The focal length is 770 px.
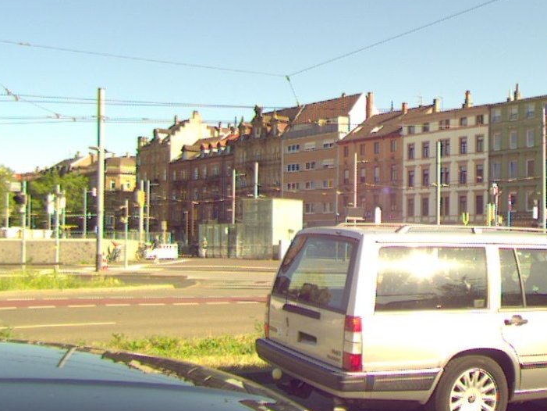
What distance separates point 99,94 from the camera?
32950 mm

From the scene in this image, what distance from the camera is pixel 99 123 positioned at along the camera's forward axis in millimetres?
32980

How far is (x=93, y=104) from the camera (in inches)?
1293

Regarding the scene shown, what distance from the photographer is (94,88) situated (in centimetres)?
3287
